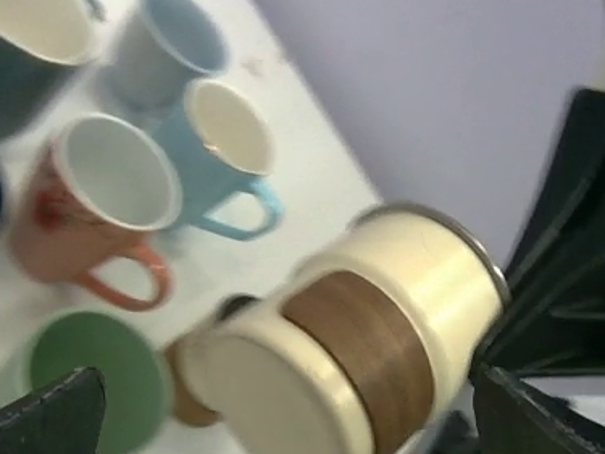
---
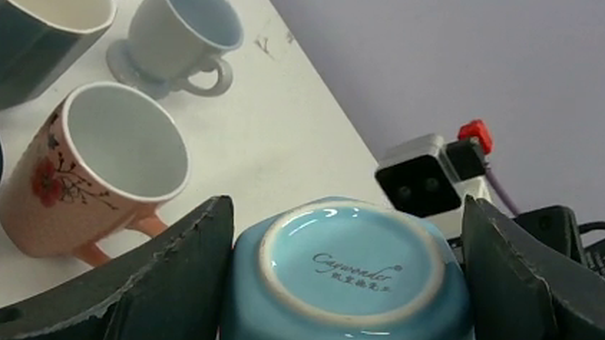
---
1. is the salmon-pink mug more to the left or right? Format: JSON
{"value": "left"}
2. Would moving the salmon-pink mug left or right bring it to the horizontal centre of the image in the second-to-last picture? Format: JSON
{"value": "right"}
